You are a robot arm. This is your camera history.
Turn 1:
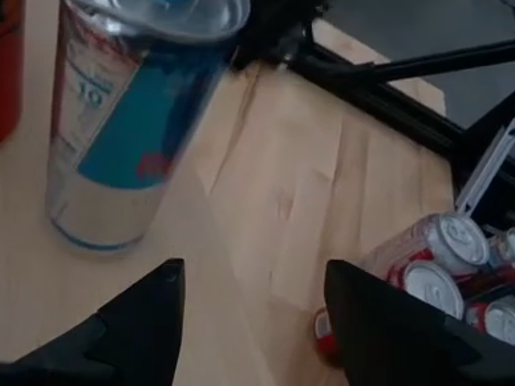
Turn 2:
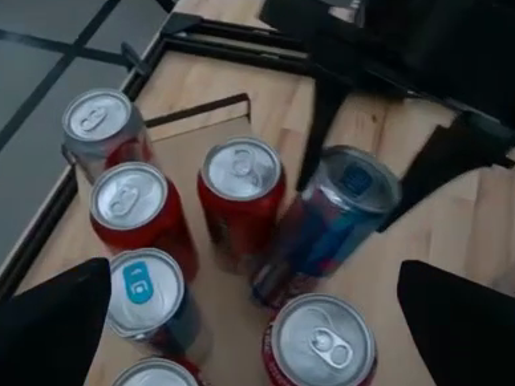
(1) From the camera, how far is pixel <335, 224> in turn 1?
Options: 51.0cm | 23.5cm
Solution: 51.0cm
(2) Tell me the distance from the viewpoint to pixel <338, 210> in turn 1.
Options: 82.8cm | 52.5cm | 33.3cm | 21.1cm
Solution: 52.5cm
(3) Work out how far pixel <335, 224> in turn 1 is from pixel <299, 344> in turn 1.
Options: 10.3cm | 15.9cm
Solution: 15.9cm
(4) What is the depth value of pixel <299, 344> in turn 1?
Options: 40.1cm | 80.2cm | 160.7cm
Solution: 40.1cm
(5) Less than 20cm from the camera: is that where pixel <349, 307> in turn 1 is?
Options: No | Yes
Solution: Yes
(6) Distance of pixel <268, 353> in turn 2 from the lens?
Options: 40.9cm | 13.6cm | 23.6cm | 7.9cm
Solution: 23.6cm
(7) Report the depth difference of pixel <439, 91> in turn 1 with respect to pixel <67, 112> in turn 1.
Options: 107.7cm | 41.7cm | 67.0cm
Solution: 67.0cm
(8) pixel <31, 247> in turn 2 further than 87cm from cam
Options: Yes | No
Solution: No
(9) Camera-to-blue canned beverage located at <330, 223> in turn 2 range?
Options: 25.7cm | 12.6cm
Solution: 25.7cm
